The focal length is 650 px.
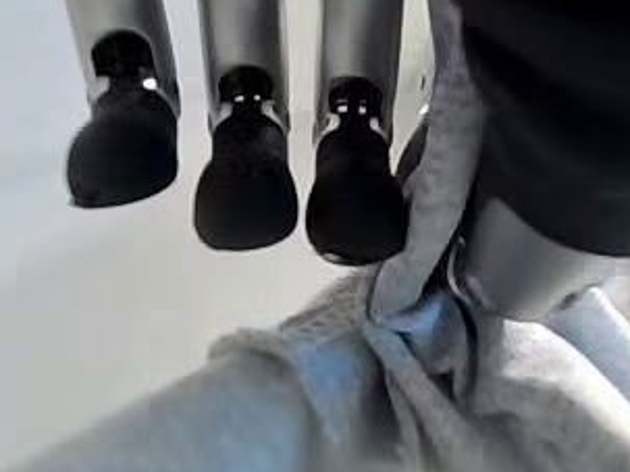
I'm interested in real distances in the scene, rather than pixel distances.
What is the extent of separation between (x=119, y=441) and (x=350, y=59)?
106 millimetres

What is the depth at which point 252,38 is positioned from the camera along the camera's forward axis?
0.135 meters

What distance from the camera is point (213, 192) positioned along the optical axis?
0.427 ft

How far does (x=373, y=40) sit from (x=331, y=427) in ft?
0.304

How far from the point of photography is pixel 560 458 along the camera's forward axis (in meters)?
0.150

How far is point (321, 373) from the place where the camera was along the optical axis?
16.3cm

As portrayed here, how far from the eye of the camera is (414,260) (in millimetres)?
132

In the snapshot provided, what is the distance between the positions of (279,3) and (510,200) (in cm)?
6.6

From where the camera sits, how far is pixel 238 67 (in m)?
0.138

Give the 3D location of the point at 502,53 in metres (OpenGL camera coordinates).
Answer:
(0.023, 0.022, -0.078)

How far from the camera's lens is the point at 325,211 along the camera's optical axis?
0.125 metres

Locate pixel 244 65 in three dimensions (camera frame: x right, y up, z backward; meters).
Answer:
(-0.015, 0.037, -0.138)

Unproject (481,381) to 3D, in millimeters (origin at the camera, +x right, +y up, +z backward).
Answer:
(38, -33, -155)

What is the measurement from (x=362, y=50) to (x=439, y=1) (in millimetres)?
40

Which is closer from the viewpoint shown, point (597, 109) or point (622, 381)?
point (597, 109)

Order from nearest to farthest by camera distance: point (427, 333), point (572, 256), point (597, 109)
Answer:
point (597, 109)
point (572, 256)
point (427, 333)

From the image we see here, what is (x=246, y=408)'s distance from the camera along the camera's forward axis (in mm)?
165

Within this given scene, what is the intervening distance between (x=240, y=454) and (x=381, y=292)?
0.175ft

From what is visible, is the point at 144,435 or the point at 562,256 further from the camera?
the point at 144,435

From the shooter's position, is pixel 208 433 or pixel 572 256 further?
pixel 208 433

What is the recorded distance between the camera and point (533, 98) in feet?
0.255

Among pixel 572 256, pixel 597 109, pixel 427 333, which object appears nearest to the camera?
pixel 597 109

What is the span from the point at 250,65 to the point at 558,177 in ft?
0.244
